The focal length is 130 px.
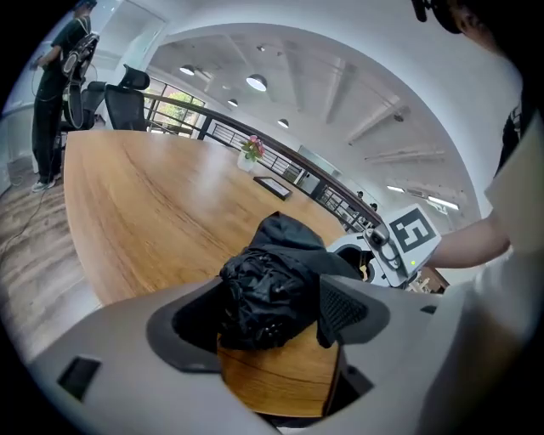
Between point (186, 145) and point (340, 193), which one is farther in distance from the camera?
point (340, 193)

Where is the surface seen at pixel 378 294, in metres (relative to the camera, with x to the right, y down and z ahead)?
(0.064, 0.047, 0.056)

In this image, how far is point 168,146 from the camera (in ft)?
1.044

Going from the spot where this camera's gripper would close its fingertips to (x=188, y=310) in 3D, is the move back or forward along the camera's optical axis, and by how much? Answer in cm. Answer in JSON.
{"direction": "back", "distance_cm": 5.0}

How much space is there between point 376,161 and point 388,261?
6.068 meters

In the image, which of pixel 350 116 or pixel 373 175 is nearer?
pixel 350 116

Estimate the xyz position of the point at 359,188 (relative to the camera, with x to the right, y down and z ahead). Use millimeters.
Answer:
(4062, -1282, 5204)

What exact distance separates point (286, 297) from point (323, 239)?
33.9cm

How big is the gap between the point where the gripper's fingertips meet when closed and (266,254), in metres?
0.023

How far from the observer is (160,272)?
91 mm

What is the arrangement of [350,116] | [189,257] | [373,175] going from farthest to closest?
1. [373,175]
2. [350,116]
3. [189,257]

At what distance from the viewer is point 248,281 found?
9.9 centimetres

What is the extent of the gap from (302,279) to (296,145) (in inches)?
241.75

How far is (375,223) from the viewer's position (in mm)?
975

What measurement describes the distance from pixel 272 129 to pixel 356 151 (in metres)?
3.787

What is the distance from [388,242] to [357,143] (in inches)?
244.99

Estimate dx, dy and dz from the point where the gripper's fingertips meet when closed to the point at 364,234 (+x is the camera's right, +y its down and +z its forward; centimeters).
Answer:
(15.3, -2.1, 8.6)

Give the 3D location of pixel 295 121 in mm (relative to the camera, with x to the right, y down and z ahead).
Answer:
(973, -4015, 4653)

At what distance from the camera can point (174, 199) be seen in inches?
6.90

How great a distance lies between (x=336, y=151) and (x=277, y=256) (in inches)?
241.69

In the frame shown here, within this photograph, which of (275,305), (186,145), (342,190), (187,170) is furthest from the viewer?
(342,190)

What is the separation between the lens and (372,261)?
165 mm

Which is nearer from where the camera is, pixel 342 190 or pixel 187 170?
pixel 187 170

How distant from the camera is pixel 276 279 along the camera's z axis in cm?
10.0

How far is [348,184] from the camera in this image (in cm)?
526.5

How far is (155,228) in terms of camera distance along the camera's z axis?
121 millimetres

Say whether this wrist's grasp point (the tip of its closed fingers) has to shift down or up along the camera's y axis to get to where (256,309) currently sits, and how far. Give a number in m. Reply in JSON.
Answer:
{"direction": "down", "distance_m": 0.021}
